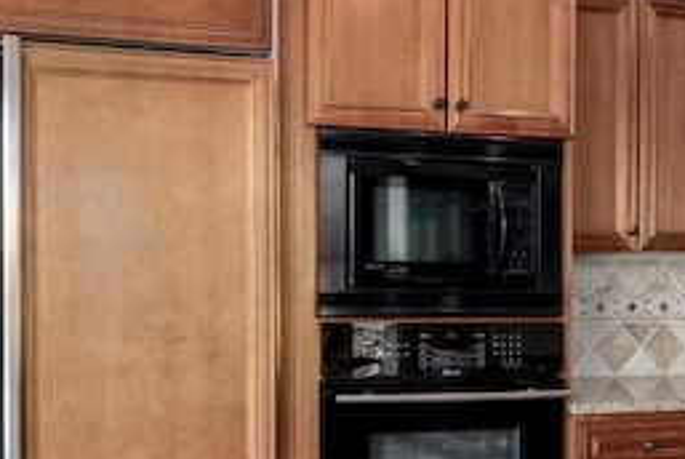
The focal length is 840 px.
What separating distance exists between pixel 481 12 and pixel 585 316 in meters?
1.30

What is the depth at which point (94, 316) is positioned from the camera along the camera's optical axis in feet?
6.75

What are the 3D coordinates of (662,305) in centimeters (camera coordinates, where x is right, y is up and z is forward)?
(120, -31, 346)

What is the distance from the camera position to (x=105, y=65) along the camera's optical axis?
2095 millimetres

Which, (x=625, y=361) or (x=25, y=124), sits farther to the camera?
(x=625, y=361)

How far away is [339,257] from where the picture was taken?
7.73 ft

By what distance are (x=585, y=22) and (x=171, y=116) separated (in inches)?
62.3

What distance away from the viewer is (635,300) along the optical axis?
134 inches

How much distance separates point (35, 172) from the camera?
79.4 inches

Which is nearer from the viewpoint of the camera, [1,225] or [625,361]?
[1,225]

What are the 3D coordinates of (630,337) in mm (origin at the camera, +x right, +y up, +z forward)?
(1068, -422, 3382)

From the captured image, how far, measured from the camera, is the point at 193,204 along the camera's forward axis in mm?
2173

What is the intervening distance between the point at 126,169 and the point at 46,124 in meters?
0.23

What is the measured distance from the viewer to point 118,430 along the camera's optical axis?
2.06m

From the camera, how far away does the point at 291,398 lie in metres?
2.28

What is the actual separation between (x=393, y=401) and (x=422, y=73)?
0.94 metres

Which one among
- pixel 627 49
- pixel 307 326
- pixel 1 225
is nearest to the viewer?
pixel 1 225

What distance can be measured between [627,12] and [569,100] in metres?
0.64

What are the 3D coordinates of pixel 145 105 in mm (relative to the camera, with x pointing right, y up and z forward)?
(-516, 319, 2136)

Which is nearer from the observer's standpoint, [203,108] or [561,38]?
[203,108]

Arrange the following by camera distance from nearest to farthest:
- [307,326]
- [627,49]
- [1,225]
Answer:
[1,225] < [307,326] < [627,49]

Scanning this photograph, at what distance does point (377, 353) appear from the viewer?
2.40m

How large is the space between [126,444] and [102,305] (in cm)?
36
